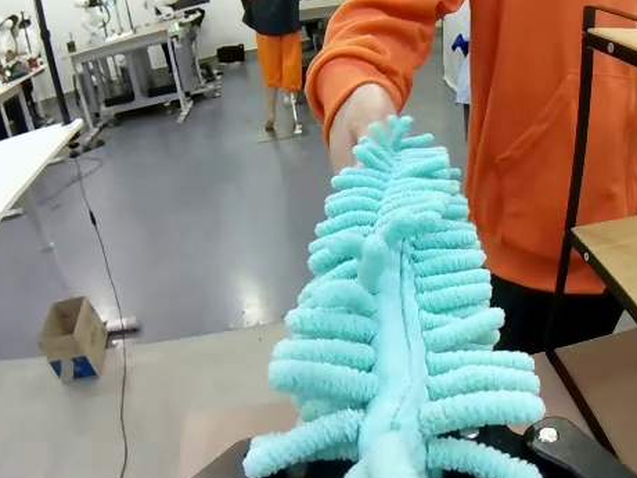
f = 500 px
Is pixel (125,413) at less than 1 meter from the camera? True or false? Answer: false
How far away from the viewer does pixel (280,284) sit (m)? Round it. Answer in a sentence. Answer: The camera sees pixel (280,284) at a depth of 2.1 meters.
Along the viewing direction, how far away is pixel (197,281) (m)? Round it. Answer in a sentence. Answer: The picture puts pixel (197,281) at a depth of 2.2 meters.
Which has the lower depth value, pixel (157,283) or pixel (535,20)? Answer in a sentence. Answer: In the depth comparison of pixel (157,283) and pixel (535,20), the closer one is pixel (535,20).
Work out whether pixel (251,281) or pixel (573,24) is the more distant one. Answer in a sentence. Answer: Out of pixel (251,281) and pixel (573,24), the one further from the camera is pixel (251,281).
